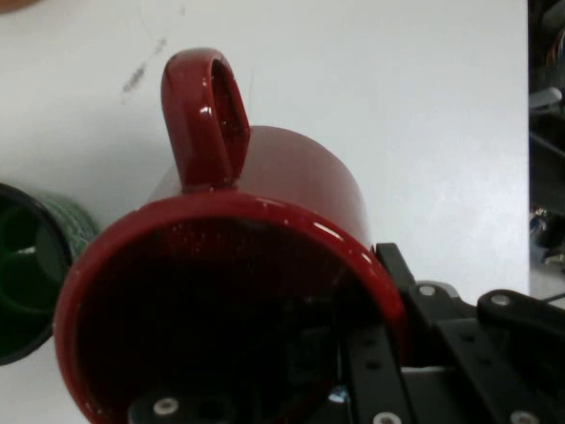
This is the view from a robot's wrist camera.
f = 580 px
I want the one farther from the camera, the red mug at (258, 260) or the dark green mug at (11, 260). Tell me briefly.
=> The dark green mug, by depth.
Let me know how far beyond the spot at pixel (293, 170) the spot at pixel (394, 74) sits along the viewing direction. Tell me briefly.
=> Just about 7.6 inches.
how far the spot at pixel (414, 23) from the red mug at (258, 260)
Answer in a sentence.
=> I'd say 8.4 inches.
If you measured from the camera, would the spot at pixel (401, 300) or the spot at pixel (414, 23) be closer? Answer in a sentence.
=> The spot at pixel (401, 300) is nearer the lens.
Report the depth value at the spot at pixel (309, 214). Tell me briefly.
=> Approximately 5.3 inches.
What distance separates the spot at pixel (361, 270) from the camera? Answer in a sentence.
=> It's about 5.4 inches away.
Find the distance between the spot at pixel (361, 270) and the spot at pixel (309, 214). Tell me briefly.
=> Estimated: 0.7 inches.
